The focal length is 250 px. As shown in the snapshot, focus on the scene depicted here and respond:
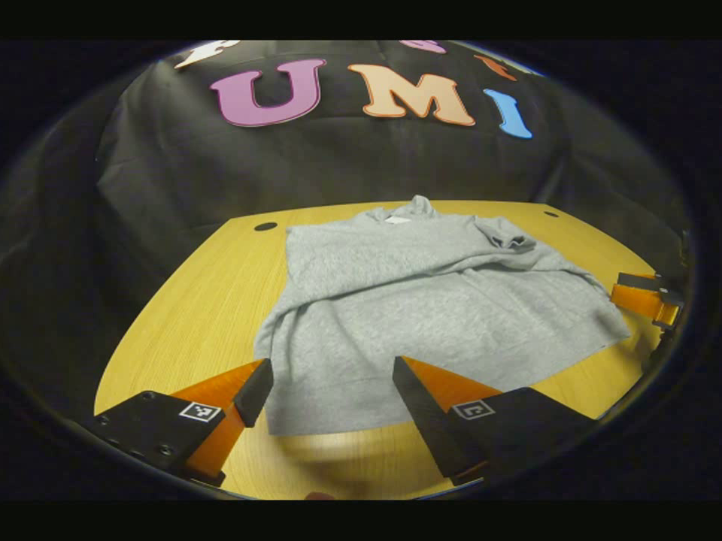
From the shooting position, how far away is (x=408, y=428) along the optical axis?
5.32 inches

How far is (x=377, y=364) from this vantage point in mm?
186

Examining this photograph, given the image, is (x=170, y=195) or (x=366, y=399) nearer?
(x=366, y=399)

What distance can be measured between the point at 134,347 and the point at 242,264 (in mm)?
236

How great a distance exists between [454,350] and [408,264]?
5.31 inches

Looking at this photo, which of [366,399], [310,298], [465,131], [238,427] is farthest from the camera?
[465,131]

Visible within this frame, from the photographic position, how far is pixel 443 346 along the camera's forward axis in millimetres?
198

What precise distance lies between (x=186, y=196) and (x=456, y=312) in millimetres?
704

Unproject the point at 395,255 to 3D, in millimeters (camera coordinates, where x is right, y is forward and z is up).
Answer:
(44, 304, 21)

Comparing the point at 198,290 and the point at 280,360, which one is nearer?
the point at 280,360

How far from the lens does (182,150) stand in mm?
430

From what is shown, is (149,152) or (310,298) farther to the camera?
(149,152)

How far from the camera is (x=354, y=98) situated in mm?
465

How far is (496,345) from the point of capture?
0.616ft

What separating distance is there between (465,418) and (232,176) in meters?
0.686

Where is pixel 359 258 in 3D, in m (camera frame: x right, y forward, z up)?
(-0.002, 0.308, 0.018)

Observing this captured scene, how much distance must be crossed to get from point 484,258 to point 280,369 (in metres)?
0.283

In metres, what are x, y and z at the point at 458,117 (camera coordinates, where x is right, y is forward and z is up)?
(0.311, 0.540, 0.518)

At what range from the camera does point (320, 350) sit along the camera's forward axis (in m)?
0.199

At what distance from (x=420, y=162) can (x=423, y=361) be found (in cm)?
63.6

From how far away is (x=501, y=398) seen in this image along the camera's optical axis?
7.3 cm

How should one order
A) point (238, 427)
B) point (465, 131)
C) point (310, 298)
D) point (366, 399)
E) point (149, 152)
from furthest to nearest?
point (465, 131) → point (149, 152) → point (310, 298) → point (366, 399) → point (238, 427)

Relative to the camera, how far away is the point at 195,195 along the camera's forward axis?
1.701 feet
